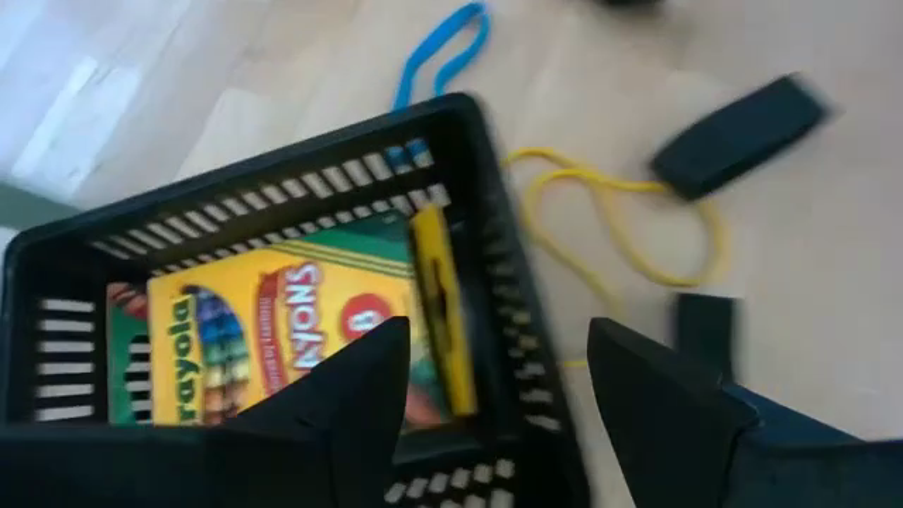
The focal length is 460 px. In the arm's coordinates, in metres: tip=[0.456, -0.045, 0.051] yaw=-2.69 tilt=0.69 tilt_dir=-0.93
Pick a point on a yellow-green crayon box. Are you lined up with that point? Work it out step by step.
Yellow-green crayon box: pixel (289, 339)
Where the gripper would land if lowered vertically: (507, 358)
Error right in the picture ≈ -0.071 m
Error up in the picture ≈ 0.005 m
Picture right, in the arm's axes = (cos(yaw), sin(yaw)) = (cos(-2.69), sin(-2.69)) = (-0.900, -0.436)
Picture up, in the arm's axes = (-sin(yaw), cos(yaw)) = (0.436, -0.900)
Move = error right × picture right + error up × picture up = -0.071 × (-0.900, -0.436) + 0.005 × (0.436, -0.900) = (0.066, 0.026) m
Target = tip + move = (0.456, -0.045) + (0.066, 0.026) = (0.522, -0.019) m
Length of the move = √(0.066² + 0.026²) = 0.071 m
Lined up (within 0.02 m)? 0.071 ≥ 0.02, so no
